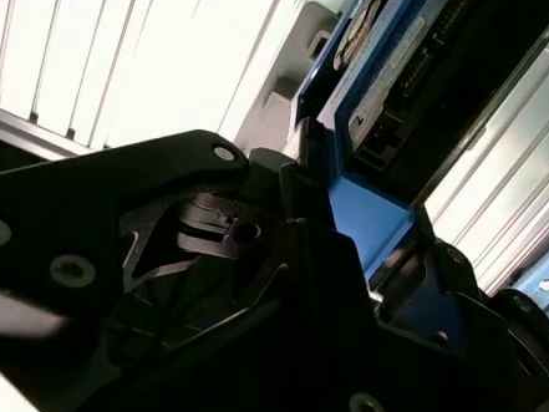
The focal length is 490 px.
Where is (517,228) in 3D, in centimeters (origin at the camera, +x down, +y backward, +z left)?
(2.6, -54.4, -27.9)

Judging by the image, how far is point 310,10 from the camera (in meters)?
0.447

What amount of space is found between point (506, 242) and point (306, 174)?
507 mm

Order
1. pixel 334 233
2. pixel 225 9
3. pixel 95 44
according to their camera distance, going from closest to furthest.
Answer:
pixel 334 233
pixel 225 9
pixel 95 44

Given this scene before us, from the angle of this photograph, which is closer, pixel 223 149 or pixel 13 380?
pixel 13 380

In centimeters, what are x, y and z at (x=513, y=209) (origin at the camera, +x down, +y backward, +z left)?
(0.4, -53.3, -26.9)

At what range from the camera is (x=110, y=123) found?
0.532 m

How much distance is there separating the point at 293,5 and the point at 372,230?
0.368m

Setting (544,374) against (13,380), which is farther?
(544,374)

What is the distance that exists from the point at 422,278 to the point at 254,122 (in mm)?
402

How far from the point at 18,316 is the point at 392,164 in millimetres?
99

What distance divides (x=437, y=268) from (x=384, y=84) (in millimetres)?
54

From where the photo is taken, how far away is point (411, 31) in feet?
0.436

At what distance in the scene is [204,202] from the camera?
0.109 m

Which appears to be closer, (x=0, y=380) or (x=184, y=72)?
(x=0, y=380)

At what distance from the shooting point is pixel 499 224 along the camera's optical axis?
545 millimetres

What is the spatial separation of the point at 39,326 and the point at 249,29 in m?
0.439

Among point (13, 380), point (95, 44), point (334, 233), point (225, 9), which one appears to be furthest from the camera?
point (95, 44)

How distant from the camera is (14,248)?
0.071 m

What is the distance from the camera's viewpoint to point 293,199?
0.371 feet

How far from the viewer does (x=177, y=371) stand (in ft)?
0.224

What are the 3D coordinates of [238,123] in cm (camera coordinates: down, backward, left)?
(-8.5, -51.6, 3.7)

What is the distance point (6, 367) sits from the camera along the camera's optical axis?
0.067 m
